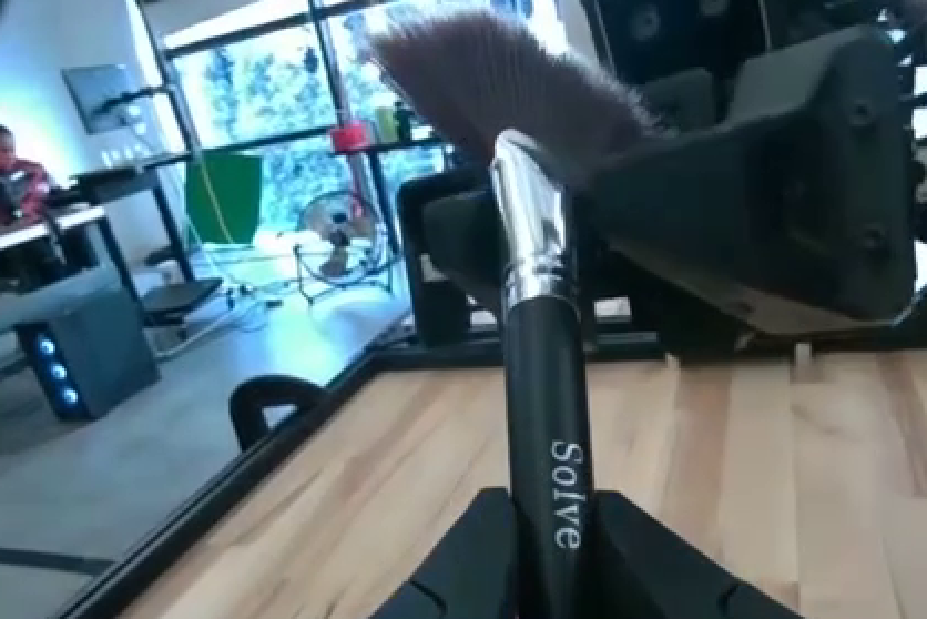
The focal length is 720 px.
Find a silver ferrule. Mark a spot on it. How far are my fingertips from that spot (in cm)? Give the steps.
Where the fingertips would meet: pixel (557, 527), depth ≈ 11.0 cm
Silver ferrule: pixel (526, 187), depth ≈ 12.6 cm
Forward = object depth − fingertip depth = 12.6 − 11.0 = 1.6 cm
Right of the fingertips ≈ -0.4 cm
Down from the fingertips ≈ -5.7 cm
Distance = √(forward² + right² + down²) = √(1.6² + (-0.4)² + (-5.7)²) = 5.9 cm
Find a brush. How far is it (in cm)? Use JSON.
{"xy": [533, 109], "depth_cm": 14.0}
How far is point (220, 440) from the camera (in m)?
2.855
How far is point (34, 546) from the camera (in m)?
2.383
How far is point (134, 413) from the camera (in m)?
3.312
